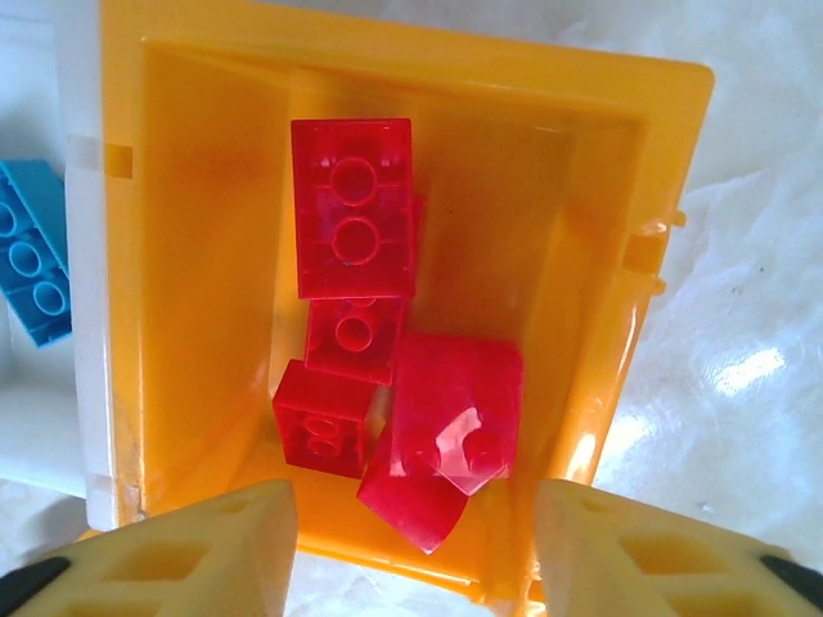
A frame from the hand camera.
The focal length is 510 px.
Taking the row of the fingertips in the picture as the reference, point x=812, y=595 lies below it.
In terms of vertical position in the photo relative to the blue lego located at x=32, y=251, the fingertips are further down.
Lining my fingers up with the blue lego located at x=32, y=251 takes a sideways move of 13.9 centimetres left.
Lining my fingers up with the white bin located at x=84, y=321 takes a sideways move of 8.2 centimetres left.
